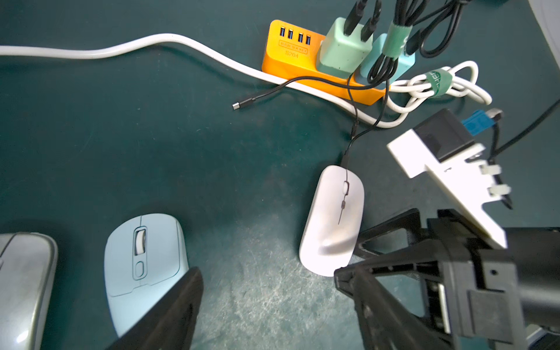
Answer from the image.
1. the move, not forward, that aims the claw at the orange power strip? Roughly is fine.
right by 2 centimetres, then up by 9 centimetres
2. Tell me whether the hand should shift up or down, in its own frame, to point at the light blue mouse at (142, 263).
down
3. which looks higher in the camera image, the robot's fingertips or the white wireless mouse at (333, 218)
the white wireless mouse at (333, 218)
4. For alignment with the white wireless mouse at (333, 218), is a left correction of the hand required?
no
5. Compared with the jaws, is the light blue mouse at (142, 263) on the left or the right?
left
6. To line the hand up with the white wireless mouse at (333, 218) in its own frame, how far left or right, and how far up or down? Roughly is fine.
right by 6 centimetres, then down by 5 centimetres
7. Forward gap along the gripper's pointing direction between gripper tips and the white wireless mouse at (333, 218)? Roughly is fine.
around 10 centimetres
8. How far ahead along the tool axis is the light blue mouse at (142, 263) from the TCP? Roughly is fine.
around 4 centimetres
